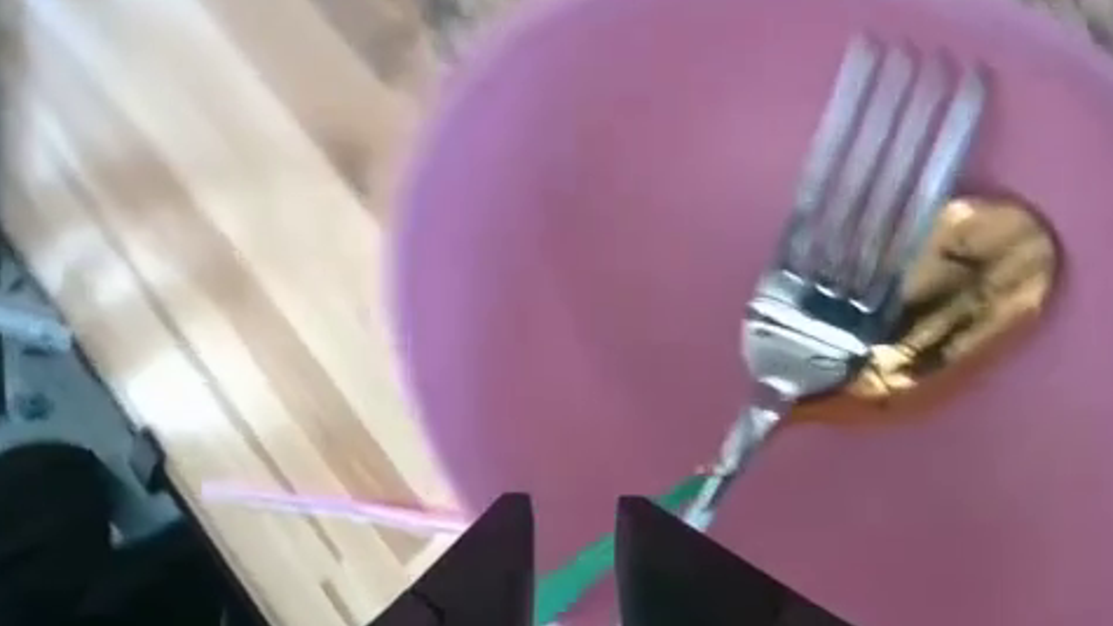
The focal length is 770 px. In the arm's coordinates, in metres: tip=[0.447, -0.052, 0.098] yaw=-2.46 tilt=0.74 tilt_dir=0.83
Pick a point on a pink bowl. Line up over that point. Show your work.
Pink bowl: at (1046, 568)
Where the gripper would land: (810, 355)
Gap right in the image ≈ 0.053 m
Gap up in the image ≈ -0.040 m
Image right, in the arm's axes = (cos(yaw), sin(yaw)) = (cos(-2.46), sin(-2.46)) = (-0.777, -0.630)
Image up, in the arm's axes = (-sin(yaw), cos(yaw)) = (0.630, -0.777)
Move = gap right × image right + gap up × image up = 0.053 × (-0.777, -0.630) + (-0.040) × (0.630, -0.777) = (-0.066, -0.002) m
New position = tip + move = (0.447, -0.052) + (-0.066, -0.002) = (0.381, -0.054) m
Distance to move = √((-0.066)² + (-0.002)²) = 0.066 m
Lined up before moving (within 0.02 m)? 0.066 ≥ 0.02, so no
